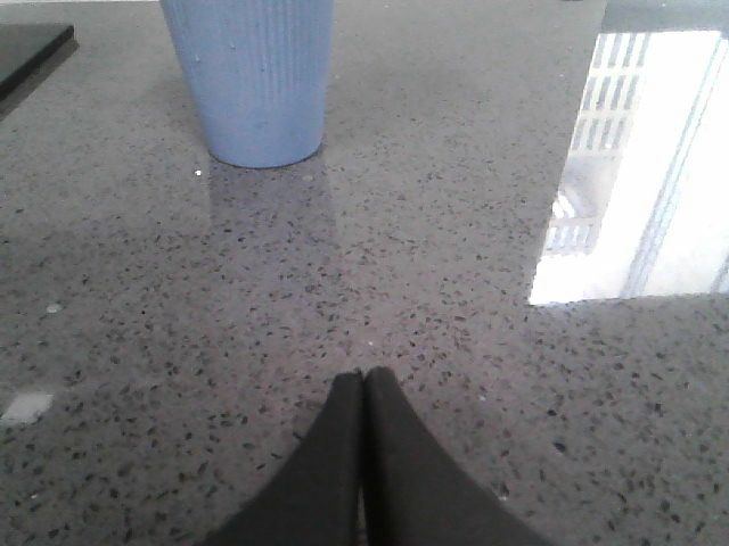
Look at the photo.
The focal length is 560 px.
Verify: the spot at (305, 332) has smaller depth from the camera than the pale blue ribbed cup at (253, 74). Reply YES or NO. YES
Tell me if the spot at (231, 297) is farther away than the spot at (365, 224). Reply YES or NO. NO
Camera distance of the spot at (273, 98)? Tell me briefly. About 24.2 cm.
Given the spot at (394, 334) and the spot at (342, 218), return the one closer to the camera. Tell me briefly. Should be the spot at (394, 334).
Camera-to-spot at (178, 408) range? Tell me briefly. About 15.2 cm.
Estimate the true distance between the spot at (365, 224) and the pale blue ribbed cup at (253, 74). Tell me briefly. It's about 7.8 cm.
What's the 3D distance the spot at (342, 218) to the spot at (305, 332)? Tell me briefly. Just about 6.7 cm.
